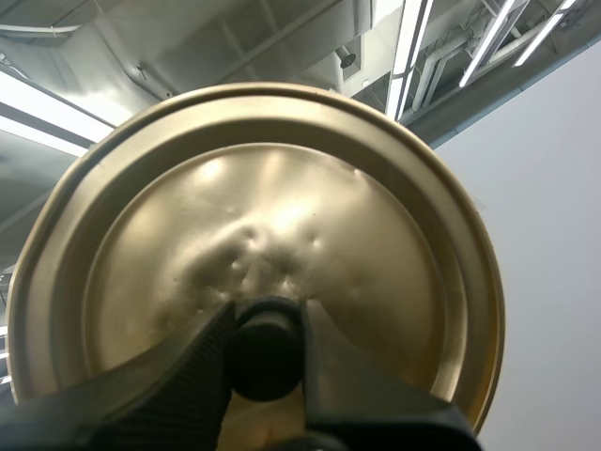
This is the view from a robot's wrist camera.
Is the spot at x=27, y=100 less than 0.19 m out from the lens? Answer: No
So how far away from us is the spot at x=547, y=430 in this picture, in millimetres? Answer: Approximately 481 mm
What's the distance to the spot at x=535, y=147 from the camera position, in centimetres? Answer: Approximately 56.1 cm
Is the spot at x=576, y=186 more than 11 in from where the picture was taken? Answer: Yes
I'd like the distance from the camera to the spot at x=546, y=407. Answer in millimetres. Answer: Approximately 491 mm
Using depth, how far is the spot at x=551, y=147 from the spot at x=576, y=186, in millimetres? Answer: Approximately 68 mm
